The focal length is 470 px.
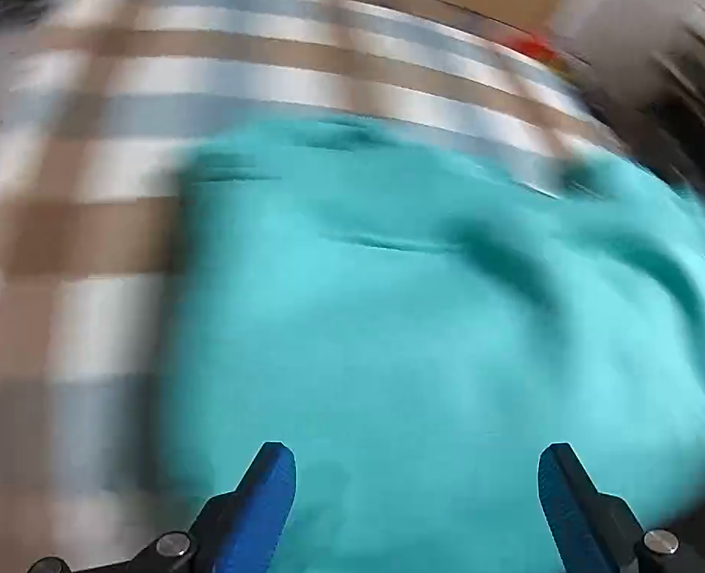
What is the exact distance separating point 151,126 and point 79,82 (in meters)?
0.10

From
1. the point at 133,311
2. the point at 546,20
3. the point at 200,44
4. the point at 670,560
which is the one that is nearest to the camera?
the point at 670,560

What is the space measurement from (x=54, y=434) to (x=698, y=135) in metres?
1.72

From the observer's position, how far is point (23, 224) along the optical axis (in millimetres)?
244

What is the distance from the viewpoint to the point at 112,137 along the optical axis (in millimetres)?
306

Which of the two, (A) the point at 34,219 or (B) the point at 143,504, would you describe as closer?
(B) the point at 143,504

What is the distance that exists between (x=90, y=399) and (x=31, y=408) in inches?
1.37

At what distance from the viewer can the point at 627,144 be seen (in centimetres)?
140.6

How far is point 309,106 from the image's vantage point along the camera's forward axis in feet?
1.28

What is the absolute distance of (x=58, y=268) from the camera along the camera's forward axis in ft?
0.78

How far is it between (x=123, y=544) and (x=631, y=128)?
1.79 metres

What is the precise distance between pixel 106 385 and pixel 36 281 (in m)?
0.08

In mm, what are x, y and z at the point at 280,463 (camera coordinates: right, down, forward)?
(-17, 40, 100)

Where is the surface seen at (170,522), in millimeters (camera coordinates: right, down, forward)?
(-89, 106, 186)

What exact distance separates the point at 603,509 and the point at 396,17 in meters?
0.66

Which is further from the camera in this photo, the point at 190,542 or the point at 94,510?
the point at 94,510

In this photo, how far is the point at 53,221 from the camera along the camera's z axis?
0.25 m

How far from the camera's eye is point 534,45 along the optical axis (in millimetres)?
1553

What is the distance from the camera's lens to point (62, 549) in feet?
0.52

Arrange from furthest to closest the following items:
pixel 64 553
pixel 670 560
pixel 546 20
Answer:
pixel 546 20 > pixel 64 553 > pixel 670 560

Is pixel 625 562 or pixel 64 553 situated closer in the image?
pixel 625 562

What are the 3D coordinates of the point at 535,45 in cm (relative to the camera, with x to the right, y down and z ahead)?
(68.0, -97.5, 155.6)

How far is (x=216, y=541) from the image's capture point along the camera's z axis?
0.233 ft
